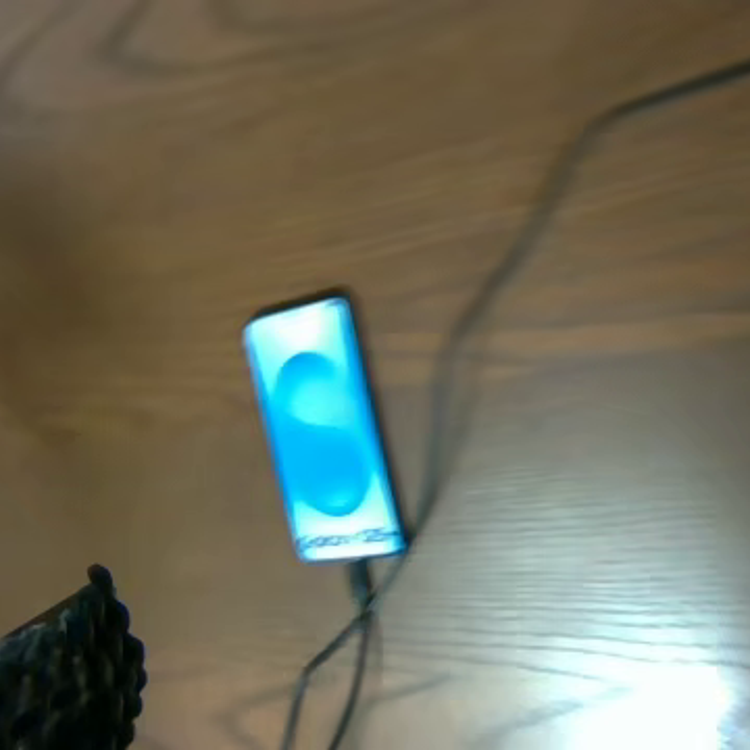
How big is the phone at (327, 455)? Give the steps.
Actual span ≈ 16.1 cm
Opposite edges: (293, 302), (351, 560)
Span in the image = √((351 − 293)² + (560 − 302)²) = 264 px
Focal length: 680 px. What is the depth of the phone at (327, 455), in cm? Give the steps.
Depth = focal length × actual span / span in the image = 680 × 16.1 / 264 = 41.5 cm
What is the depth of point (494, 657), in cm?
39.9
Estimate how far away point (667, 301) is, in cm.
34.0
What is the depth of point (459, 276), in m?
0.377
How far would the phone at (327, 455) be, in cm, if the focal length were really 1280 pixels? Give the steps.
Depth = focal length × actual span / span in the image = 1280 × 16.1 / 264 = 78.1 cm
